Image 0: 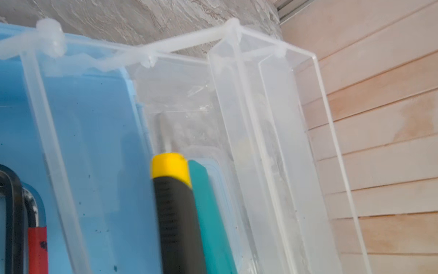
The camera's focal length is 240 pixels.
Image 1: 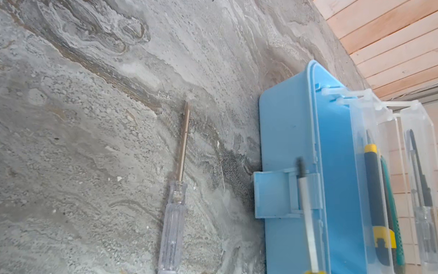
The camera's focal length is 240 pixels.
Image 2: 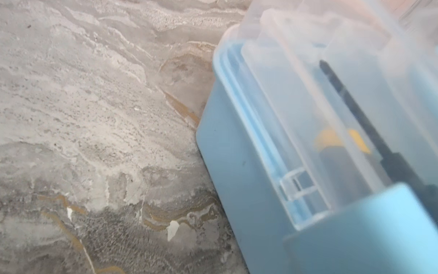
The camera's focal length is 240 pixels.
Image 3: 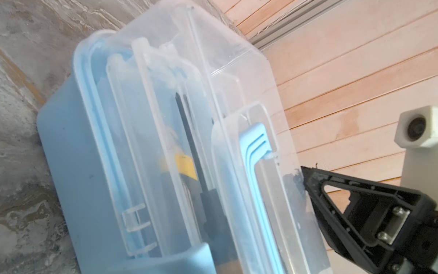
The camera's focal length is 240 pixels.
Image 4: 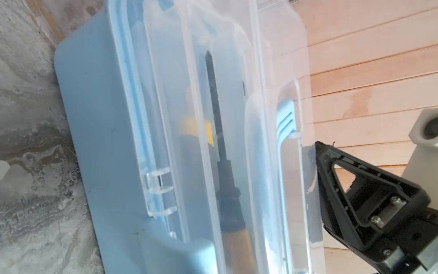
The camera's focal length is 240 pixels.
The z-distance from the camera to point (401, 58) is 63 centimeters.
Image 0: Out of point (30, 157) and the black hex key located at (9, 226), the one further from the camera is point (30, 157).
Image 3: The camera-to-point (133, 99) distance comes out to 12 centimeters.
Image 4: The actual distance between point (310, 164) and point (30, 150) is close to 19 centimeters.
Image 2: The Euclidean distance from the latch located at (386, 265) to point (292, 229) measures 5 centimeters.
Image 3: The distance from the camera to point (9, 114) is 15 centimeters.
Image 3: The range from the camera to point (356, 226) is 21 centimeters.
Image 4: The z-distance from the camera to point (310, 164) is 19 centimeters.
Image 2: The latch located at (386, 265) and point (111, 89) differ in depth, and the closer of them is the latch located at (386, 265).
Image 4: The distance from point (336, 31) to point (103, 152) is 71 centimeters.
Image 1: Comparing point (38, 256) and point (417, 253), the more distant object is point (417, 253).
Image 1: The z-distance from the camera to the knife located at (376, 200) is 31 centimeters.
